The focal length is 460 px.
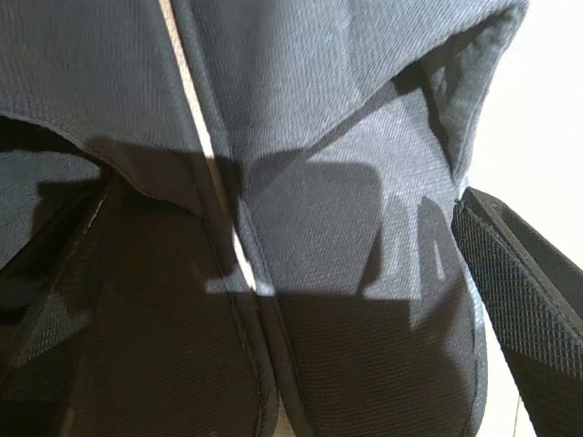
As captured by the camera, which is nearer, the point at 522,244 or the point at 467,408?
the point at 522,244

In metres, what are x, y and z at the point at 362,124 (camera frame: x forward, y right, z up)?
(0.158, 0.024, 0.032)

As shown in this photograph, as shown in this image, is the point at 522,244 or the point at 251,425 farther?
the point at 251,425

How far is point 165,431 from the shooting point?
149mm

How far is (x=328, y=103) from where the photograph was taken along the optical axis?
13.3 centimetres

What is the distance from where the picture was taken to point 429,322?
16.8cm

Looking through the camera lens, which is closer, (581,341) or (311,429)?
(581,341)

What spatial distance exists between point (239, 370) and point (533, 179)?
13.3 centimetres

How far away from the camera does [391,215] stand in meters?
0.159

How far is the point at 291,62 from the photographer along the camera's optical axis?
0.445ft

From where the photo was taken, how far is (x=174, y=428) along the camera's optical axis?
150 mm

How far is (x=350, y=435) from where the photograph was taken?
16.3 cm

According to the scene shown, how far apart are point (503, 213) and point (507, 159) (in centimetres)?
7.2

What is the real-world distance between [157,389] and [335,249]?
7.6cm

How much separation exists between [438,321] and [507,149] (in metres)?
0.071

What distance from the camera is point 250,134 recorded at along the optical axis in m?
0.145

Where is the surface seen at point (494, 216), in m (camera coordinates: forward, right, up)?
(0.118, 0.051, 0.001)
